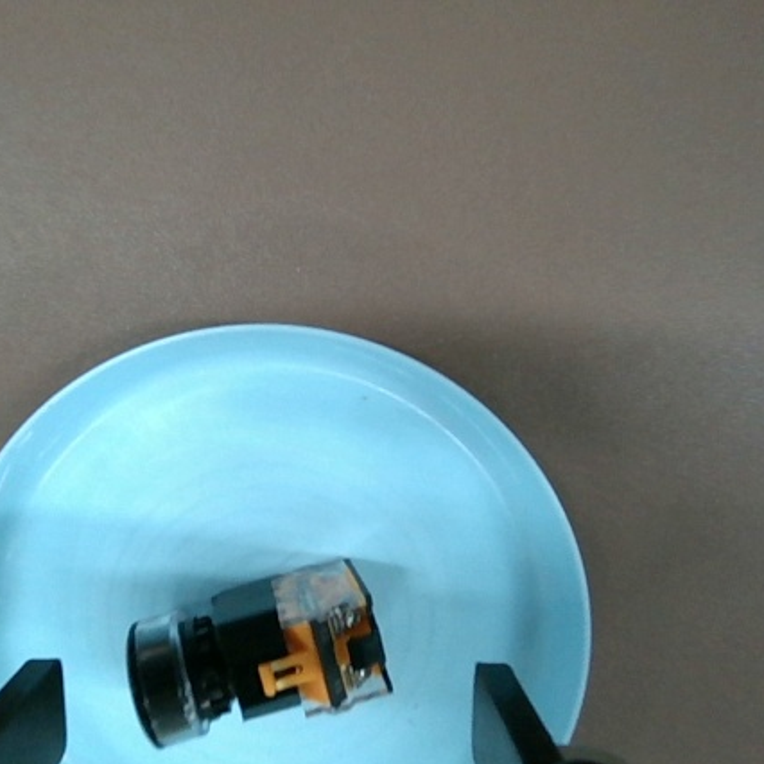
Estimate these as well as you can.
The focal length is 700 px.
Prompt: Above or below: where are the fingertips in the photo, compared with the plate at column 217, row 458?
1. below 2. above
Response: 1

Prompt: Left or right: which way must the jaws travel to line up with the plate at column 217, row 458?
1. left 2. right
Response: 1

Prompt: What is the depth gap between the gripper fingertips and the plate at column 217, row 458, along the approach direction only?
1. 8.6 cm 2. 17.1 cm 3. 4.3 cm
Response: 3

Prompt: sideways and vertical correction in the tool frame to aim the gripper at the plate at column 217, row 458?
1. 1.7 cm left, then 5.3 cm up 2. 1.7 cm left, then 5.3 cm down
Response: 1

